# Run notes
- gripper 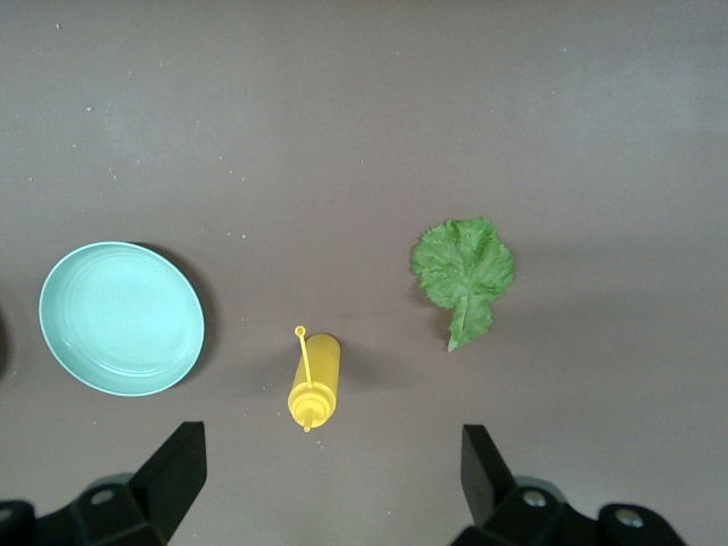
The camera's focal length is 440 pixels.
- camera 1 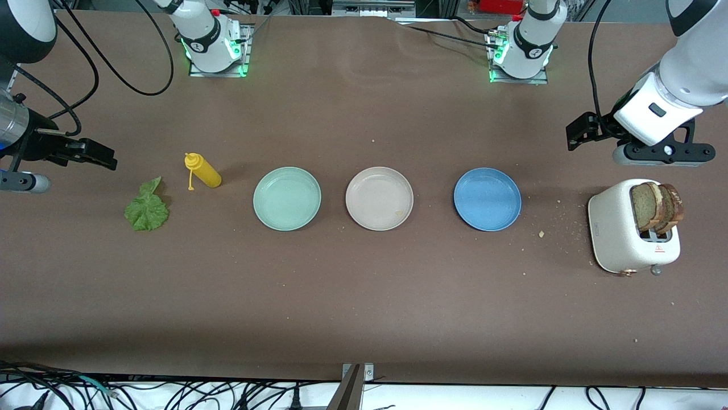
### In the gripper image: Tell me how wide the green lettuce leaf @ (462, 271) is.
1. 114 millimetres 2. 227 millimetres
1

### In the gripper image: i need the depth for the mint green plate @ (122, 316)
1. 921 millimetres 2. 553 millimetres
2

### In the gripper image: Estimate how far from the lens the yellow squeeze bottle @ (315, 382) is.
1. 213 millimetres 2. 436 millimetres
2

